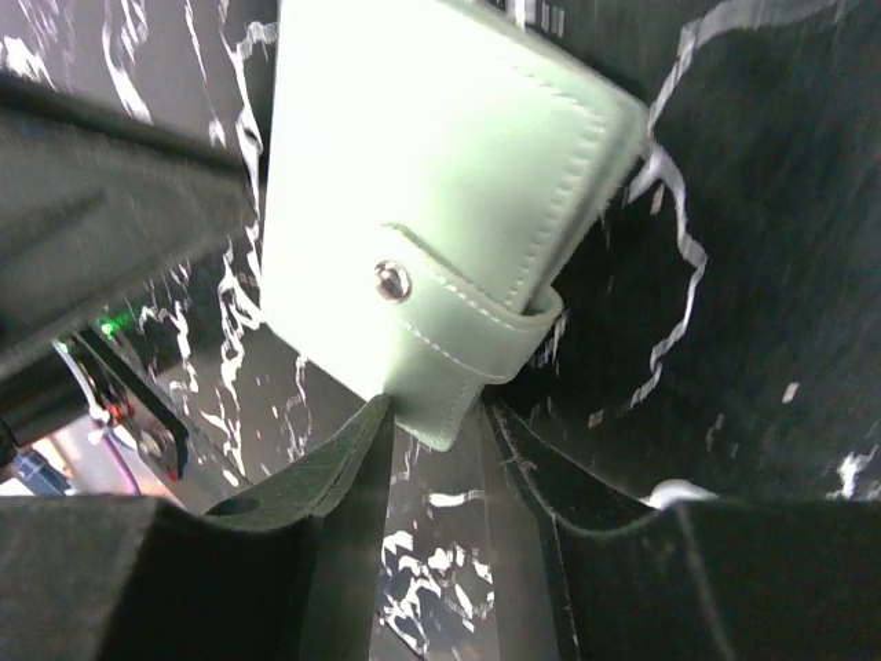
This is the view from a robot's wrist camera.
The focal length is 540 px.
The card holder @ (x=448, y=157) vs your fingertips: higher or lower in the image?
higher
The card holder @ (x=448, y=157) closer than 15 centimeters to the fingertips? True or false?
true
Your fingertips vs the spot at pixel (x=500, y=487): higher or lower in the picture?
higher
